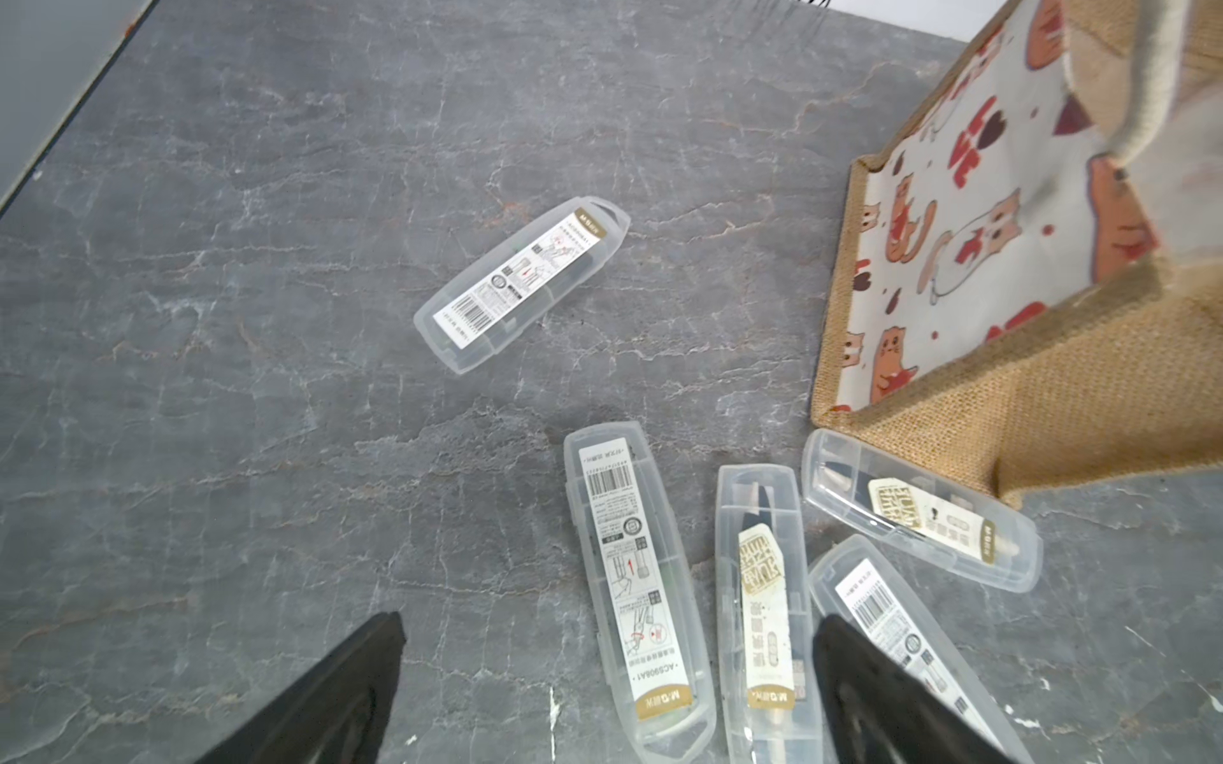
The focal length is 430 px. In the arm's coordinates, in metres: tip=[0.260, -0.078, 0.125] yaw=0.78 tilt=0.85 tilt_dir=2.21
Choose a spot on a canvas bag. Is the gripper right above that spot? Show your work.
Canvas bag: pixel (1021, 354)
Spot straight below the gripper: (568, 592)
Error right in the image ≈ 0.154 m
Error up in the image ≈ 0.079 m
Image right, in the arm's axes = (cos(yaw), sin(yaw)) = (cos(0.78), sin(0.78)) = (0.711, 0.703)
Image up, in the arm's axes = (-sin(yaw), cos(yaw)) = (-0.703, 0.711)
Move = error right * image right + error up * image up = 0.154 * (0.711, 0.703) + 0.079 * (-0.703, 0.711) = (0.054, 0.164) m
Goal = tip + move = (0.260, -0.078) + (0.054, 0.164) = (0.314, 0.086) m
Distance to move = sqrt(0.054^2 + 0.164^2) = 0.173 m
Lined up (within 0.02 m)? 0.173 >= 0.02, so no
